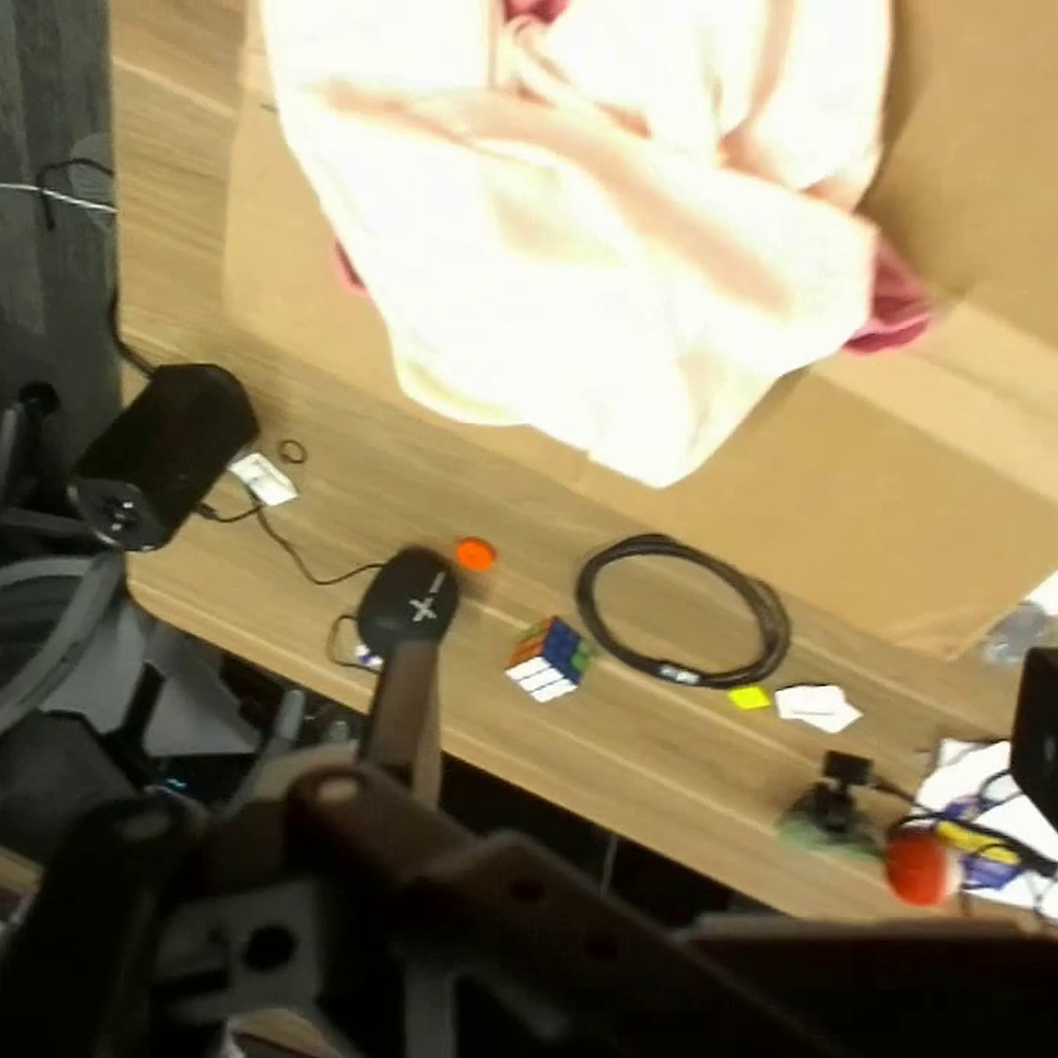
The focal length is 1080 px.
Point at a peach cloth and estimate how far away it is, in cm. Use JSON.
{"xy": [591, 171], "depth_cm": 40.0}
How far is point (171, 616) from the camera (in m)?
1.421
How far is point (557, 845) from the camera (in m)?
2.577
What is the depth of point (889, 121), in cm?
41.4
